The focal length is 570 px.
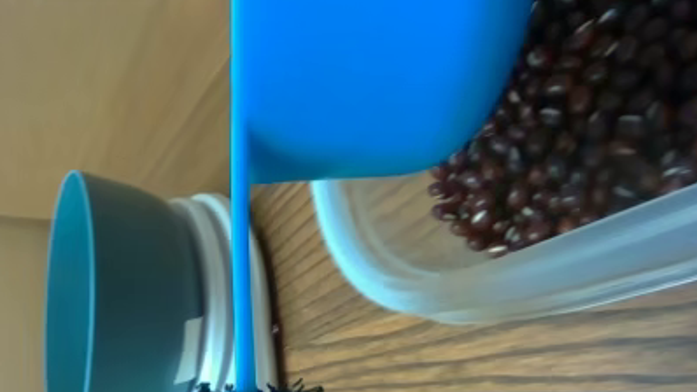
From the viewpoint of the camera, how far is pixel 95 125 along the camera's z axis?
0.762 meters

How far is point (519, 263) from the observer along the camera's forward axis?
108mm

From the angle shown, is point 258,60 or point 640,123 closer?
point 258,60

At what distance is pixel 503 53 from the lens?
0.310 ft

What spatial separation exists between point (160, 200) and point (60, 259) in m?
0.117

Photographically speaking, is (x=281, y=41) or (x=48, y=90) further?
(x=48, y=90)

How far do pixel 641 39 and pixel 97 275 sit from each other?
223 millimetres

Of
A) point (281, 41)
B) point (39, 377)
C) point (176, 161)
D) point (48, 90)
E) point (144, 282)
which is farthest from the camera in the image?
point (39, 377)

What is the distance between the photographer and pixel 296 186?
0.311 m

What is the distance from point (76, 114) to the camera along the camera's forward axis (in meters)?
0.726

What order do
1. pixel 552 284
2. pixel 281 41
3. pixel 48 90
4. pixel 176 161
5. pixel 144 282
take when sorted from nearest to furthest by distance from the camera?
pixel 281 41 < pixel 552 284 < pixel 144 282 < pixel 176 161 < pixel 48 90

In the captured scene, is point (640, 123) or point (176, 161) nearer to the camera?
point (640, 123)

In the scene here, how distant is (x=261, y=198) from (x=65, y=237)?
150mm

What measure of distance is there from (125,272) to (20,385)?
35.53 inches

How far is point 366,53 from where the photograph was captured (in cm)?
8.4

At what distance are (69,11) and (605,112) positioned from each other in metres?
0.558

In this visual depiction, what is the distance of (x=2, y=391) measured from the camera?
93.0 cm

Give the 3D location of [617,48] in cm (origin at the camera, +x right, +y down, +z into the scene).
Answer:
(6.4, -3.6, 14.9)

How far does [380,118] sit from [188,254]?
9.15 inches

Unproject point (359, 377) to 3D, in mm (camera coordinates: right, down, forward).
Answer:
(4, 80, 251)

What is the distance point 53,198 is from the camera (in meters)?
0.962

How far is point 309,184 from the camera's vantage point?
0.302 metres

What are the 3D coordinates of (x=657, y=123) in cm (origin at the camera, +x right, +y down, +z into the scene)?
(6.9, -1.6, 14.0)
